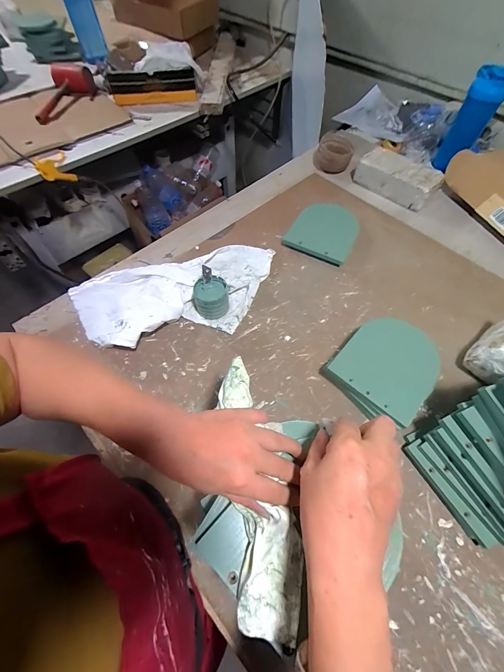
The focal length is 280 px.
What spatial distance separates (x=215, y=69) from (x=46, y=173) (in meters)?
0.809

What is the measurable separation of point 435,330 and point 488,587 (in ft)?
1.331

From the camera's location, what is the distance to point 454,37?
0.921 meters

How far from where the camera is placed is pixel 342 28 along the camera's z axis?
92.7 cm

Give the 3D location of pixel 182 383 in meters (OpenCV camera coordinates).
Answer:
(-0.125, 0.086, 0.506)

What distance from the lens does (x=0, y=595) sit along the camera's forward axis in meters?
0.153

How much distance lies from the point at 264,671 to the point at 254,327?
1.556ft

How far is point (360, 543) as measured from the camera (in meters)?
0.196

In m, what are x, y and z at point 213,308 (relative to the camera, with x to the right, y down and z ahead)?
(-0.073, -0.053, 0.533)

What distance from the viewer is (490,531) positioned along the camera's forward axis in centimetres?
38.0

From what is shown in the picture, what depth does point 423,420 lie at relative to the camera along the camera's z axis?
483 millimetres

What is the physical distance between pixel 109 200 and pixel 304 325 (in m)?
1.392

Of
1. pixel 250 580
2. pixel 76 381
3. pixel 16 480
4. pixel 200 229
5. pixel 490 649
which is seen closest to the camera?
pixel 16 480

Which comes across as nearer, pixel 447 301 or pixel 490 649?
pixel 490 649

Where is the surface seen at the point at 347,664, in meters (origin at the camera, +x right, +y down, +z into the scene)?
(0.056, 0.194, 0.166)

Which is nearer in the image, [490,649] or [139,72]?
[490,649]

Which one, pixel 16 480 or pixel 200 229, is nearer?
pixel 16 480

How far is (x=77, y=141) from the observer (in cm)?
99.0

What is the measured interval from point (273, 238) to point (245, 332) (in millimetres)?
275

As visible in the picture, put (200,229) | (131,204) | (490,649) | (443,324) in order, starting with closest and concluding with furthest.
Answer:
(490,649)
(443,324)
(200,229)
(131,204)

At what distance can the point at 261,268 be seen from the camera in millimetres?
628

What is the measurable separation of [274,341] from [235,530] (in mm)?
337

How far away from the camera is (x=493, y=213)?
0.702m
